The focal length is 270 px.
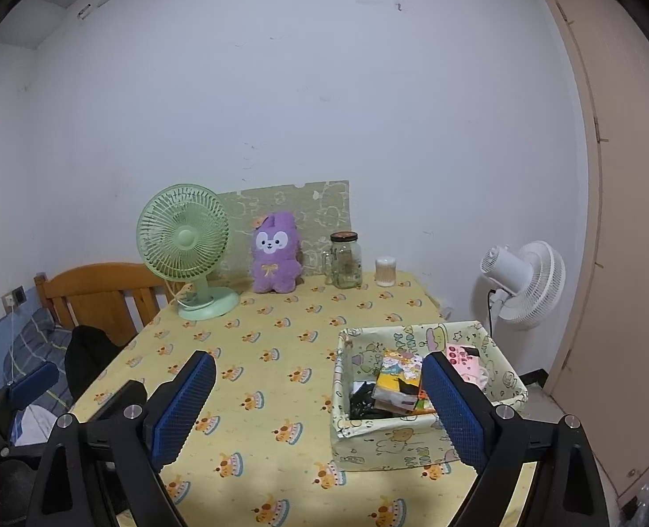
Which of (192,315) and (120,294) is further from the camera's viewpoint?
(120,294)

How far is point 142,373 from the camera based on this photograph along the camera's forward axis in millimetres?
402

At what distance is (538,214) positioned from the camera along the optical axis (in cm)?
78.1

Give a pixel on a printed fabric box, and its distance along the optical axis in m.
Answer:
(382, 439), 0.201 m

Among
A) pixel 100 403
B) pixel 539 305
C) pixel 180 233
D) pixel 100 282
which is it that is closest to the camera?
pixel 100 403

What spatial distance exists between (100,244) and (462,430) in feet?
3.748

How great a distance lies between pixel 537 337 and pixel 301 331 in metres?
1.138

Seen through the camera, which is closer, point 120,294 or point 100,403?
point 100,403

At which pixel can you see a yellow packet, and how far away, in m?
[397,375], 0.268 m

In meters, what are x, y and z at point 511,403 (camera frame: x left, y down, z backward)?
(-0.177, 0.127, -0.185)

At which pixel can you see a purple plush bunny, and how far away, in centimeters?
[276, 254], 71.3 centimeters

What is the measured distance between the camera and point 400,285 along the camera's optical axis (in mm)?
720

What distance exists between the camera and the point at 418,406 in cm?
26.1

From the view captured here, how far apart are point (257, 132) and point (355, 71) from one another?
34.5 centimetres

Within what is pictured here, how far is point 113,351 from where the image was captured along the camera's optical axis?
2.487 ft

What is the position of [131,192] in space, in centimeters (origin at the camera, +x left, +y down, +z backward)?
(64.5, -25.1, -73.0)

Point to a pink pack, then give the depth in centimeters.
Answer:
[466,360], 26.1 centimeters

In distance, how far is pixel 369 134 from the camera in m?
0.718

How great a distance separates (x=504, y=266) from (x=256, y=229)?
0.718m

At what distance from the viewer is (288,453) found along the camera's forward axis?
0.864ft

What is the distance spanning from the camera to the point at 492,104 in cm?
67.2
